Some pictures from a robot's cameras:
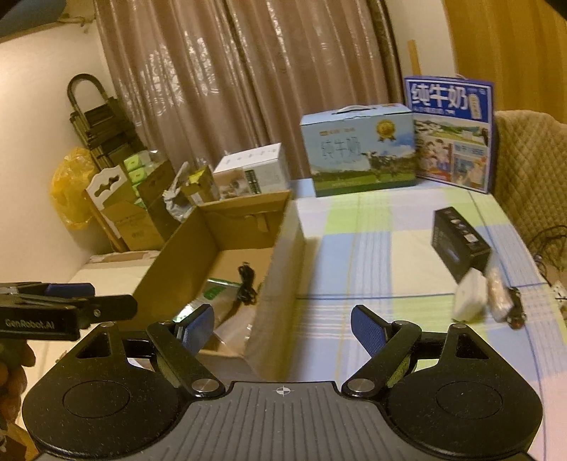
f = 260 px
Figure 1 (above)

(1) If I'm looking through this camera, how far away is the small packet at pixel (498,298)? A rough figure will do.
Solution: ~11 inches
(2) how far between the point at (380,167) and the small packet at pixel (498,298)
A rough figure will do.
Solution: ~17 inches
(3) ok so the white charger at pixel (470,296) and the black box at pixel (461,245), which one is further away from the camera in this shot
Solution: the black box
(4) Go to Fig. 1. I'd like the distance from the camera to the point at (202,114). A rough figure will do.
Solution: ~61 inches
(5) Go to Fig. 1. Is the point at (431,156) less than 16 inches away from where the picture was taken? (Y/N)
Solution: N
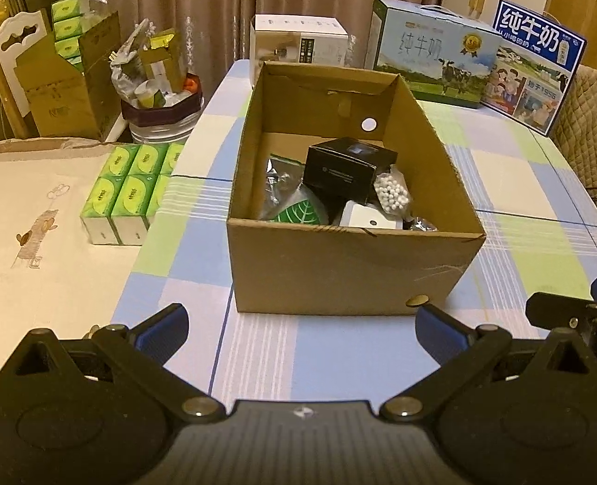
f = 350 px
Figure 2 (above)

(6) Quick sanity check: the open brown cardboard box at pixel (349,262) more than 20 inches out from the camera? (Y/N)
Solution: N
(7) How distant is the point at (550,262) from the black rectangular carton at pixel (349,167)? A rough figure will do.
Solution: ~14 inches
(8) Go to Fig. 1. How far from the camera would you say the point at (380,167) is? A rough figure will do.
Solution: ~24 inches
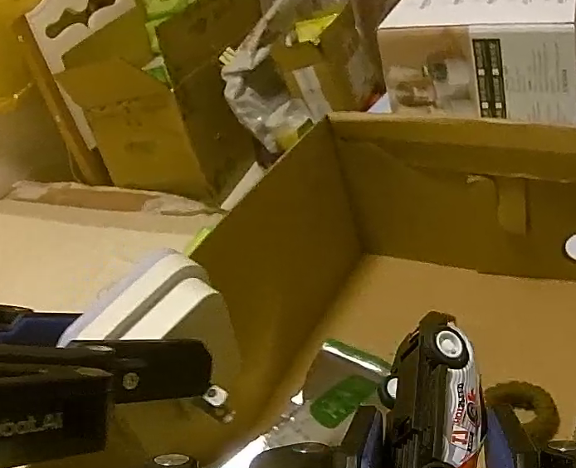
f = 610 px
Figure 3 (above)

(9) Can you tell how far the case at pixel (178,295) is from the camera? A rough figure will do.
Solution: ~8 inches
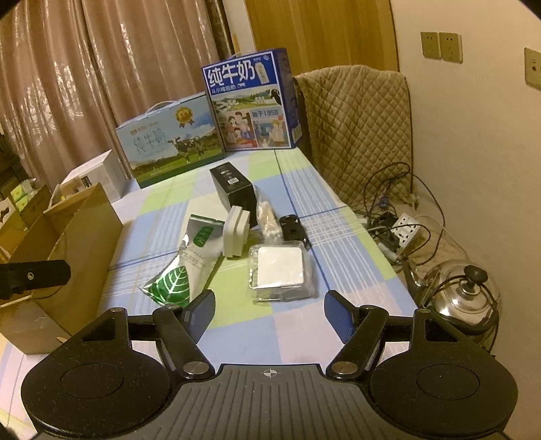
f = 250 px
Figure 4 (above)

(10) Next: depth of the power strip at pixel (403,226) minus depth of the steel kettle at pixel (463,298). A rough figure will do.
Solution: ~12 inches
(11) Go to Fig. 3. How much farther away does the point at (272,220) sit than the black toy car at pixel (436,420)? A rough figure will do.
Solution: ~11 inches
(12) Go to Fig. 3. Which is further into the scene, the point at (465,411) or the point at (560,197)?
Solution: the point at (560,197)
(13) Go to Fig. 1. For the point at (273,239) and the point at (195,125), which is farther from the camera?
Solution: the point at (195,125)
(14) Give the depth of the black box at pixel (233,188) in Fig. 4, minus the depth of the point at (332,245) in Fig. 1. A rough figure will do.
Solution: -5 inches
